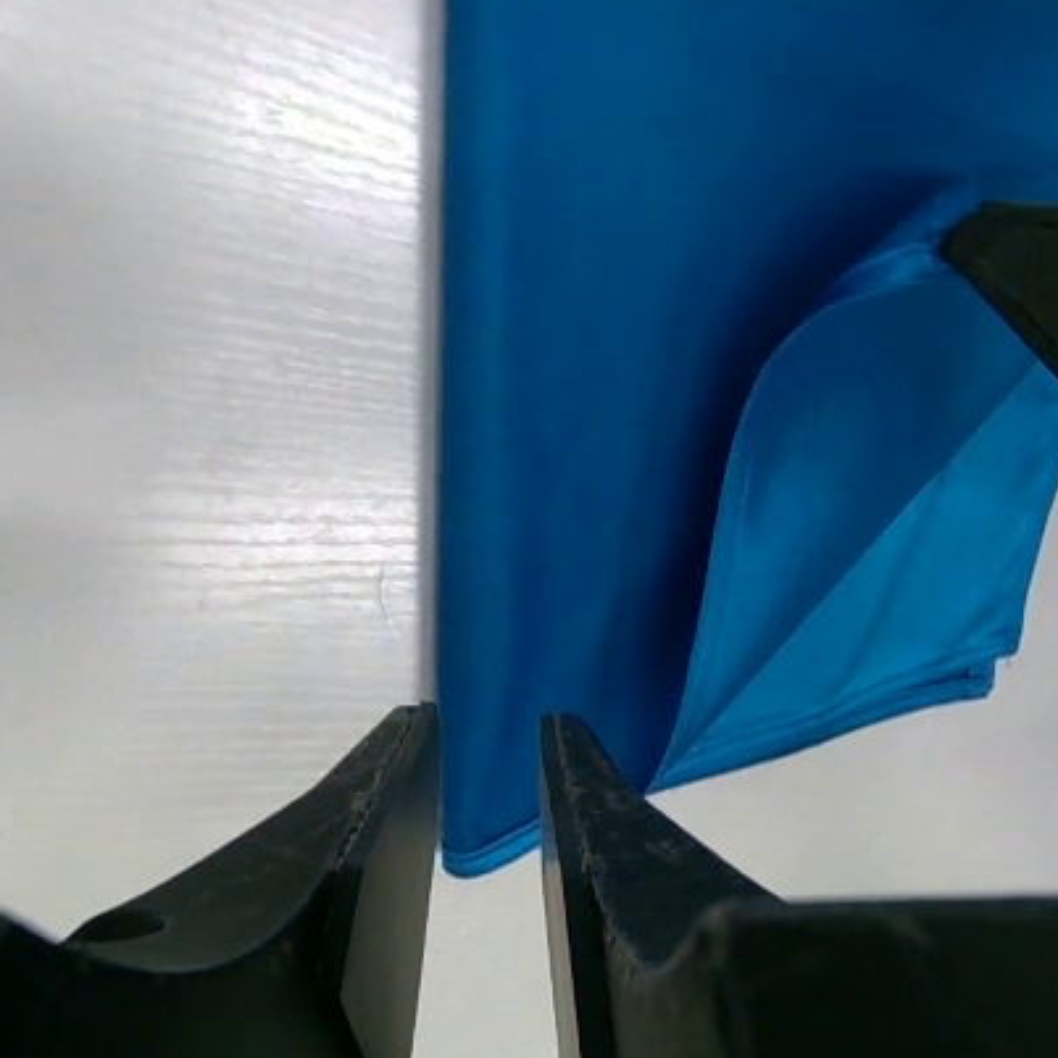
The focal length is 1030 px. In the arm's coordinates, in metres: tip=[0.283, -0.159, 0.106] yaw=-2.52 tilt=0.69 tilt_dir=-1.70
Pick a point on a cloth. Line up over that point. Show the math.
Cloth: pixel (756, 453)
Spot straight below the gripper: (278, 534)
Offset right in the image ≈ 0.134 m
Offset up in the image ≈ 0.002 m
Image right, in the arm's axes = (cos(yaw), sin(yaw)) = (cos(-2.52), sin(-2.52)) = (-0.813, -0.582)
Image up, in the arm's axes = (-sin(yaw), cos(yaw)) = (0.582, -0.813)
Move = offset right * image right + offset up * image up = 0.134 * (-0.813, -0.582) + 0.002 * (0.582, -0.813) = (-0.108, -0.080) m
Target = tip + move = (0.283, -0.159) + (-0.108, -0.080) = (0.175, -0.239) m
Distance to move = sqrt((-0.108)^2 + (-0.080)^2) = 0.134 m
Already lined up (within 0.02 m)? 0.134 >= 0.02, so no
